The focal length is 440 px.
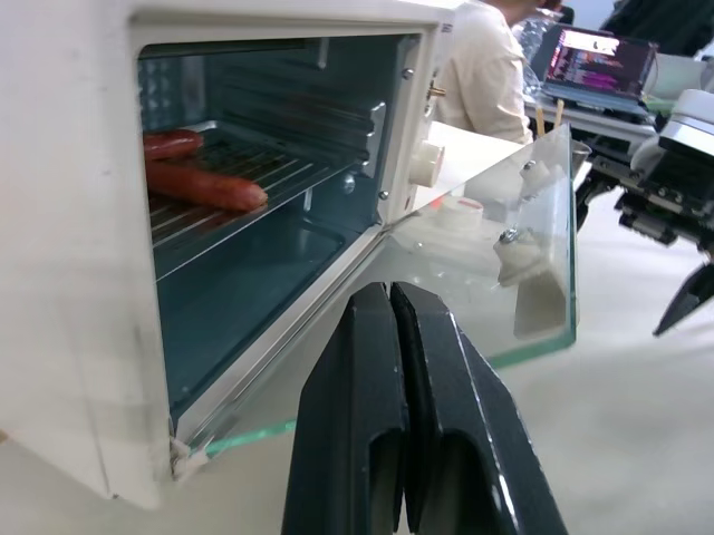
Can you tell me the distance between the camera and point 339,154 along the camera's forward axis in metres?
0.360

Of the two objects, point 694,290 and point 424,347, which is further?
point 694,290

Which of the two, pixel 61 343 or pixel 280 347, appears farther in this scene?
pixel 280 347

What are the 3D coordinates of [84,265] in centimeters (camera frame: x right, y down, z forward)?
(-6.9, -0.1, 11.1)

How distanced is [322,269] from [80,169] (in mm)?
233

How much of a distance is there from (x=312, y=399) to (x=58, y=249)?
8.6 cm

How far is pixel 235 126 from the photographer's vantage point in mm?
395

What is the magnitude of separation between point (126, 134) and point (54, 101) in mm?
15

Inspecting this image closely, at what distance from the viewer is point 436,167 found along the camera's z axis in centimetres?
37.4

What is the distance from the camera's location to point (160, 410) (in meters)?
0.140

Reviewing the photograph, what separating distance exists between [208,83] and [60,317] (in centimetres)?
32.5

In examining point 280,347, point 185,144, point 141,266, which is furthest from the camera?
point 185,144

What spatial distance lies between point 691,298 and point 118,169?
12.78 inches

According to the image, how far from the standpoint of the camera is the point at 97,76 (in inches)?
3.64

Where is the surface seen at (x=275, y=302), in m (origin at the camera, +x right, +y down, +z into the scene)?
(-0.056, 0.023, 0.302)

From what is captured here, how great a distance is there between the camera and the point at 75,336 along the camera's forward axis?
12.4cm

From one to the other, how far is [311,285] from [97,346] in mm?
178

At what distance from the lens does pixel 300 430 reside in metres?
0.065

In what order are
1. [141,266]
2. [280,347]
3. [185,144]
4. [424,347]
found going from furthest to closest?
1. [185,144]
2. [280,347]
3. [141,266]
4. [424,347]

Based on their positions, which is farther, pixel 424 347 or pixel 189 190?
pixel 189 190

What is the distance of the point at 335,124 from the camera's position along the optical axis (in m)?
0.353

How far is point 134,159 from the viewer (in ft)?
0.335

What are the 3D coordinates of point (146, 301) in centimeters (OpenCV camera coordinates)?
(-5.6, 0.9, 11.7)
